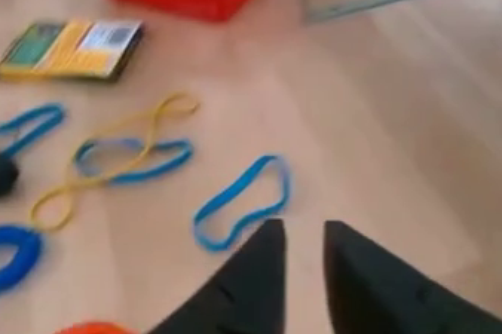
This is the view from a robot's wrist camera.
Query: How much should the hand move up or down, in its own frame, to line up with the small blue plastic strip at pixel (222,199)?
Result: 0.066 m down.
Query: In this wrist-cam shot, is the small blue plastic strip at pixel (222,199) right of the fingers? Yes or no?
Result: No.
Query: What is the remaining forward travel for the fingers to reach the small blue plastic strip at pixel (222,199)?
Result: 0.163 m forward.
